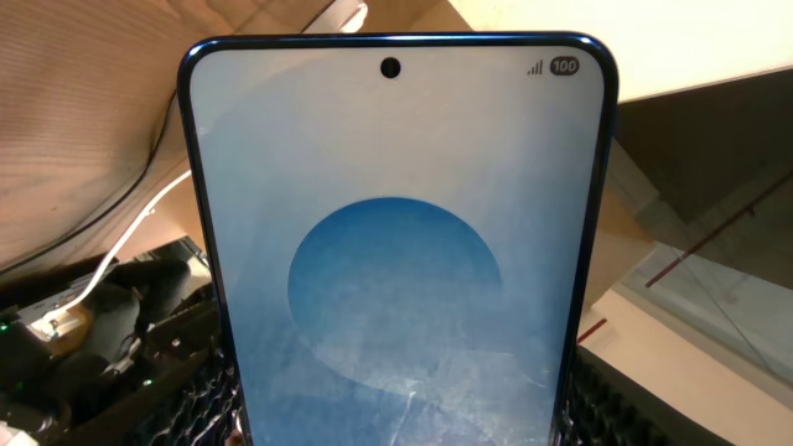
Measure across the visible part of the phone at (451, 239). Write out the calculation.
Actual size ≈ 7.7 cm
Opposite edges: (207, 241), (592, 238)
Size in the image = √((592 - 207)² + (241 - 238)²) = 385 px
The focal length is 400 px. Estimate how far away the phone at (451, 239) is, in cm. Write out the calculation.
Distance from the camera = focal length · actual size / size in the image = 400 · 7.7 / 385 = 8.0 cm
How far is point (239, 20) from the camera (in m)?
0.363
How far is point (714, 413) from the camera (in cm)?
164.5
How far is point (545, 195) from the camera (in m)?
0.076
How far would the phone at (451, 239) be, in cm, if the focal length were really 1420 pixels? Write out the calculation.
Distance from the camera = focal length · actual size / size in the image = 1420 · 7.7 / 385 = 28.4 cm
